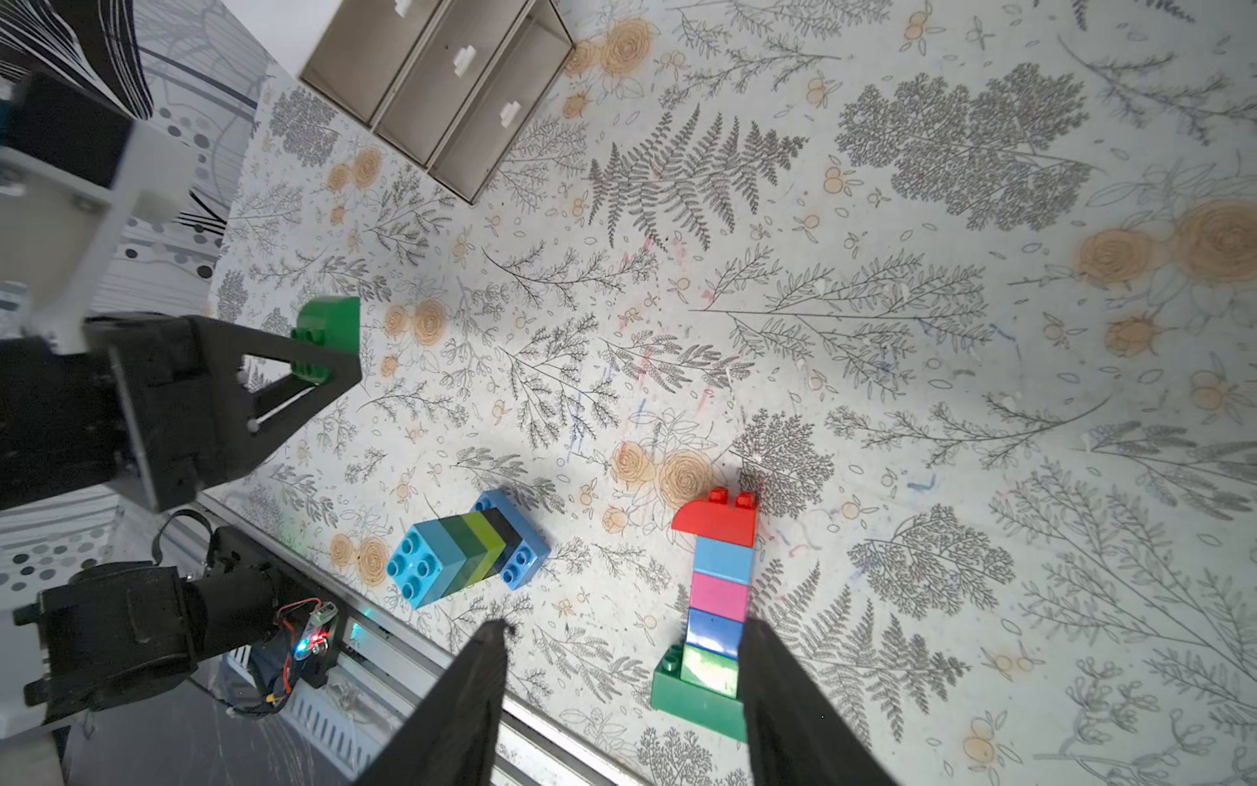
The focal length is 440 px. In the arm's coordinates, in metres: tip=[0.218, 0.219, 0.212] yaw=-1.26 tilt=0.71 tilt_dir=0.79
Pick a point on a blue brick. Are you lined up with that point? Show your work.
Blue brick: pixel (722, 561)
Where the gripper would land if lowered vertically: (736, 535)
Error right in the picture ≈ -0.008 m
Error up in the picture ≈ -0.013 m
Picture right, in the arm's axes = (cos(yaw), sin(yaw)) = (cos(-1.26), sin(-1.26)) = (0.306, -0.952)
Picture up, in the arm's axes = (-sin(yaw), cos(yaw)) = (0.952, 0.306)
Move = error right × picture right + error up × picture up = -0.008 × (0.306, -0.952) + (-0.013) × (0.952, 0.306) = (-0.015, 0.004) m
New position = tip + move = (0.218, 0.219) + (-0.015, 0.004) = (0.203, 0.223) m
Distance to move = √((-0.015)² + 0.004²) = 0.016 m
Lined up (within 0.02 m)? 0.016 < 0.02, so yes
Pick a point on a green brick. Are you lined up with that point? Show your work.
Green brick: pixel (683, 699)
Where the gripper would land if lowered vertically: (736, 535)
Error right in the picture ≈ -0.033 m
Error up in the picture ≈ -0.087 m
Picture right, in the arm's axes = (cos(yaw), sin(yaw)) = (cos(-1.26), sin(-1.26)) = (0.306, -0.952)
Picture up, in the arm's axes = (-sin(yaw), cos(yaw)) = (0.952, 0.306)
Move = error right × picture right + error up × picture up = -0.033 × (0.306, -0.952) + (-0.087) × (0.952, 0.306) = (-0.093, 0.005) m
New position = tip + move = (0.218, 0.219) + (-0.093, 0.005) = (0.125, 0.224) m
Distance to move = √((-0.093)² + 0.005²) = 0.093 m
Lined up (within 0.02 m)? 0.093 ≥ 0.02, so no
